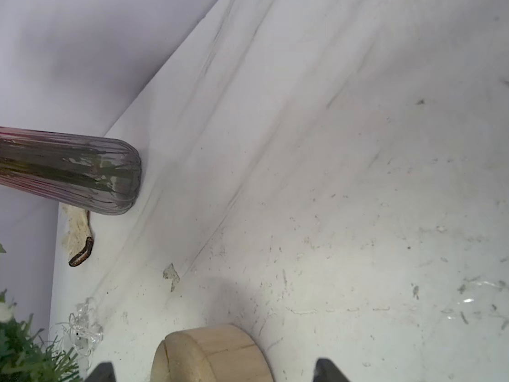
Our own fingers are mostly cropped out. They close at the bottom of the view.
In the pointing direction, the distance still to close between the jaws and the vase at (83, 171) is 30.1 cm.
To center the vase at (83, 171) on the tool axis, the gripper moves 16.4 cm to the left and 5.4 cm down.
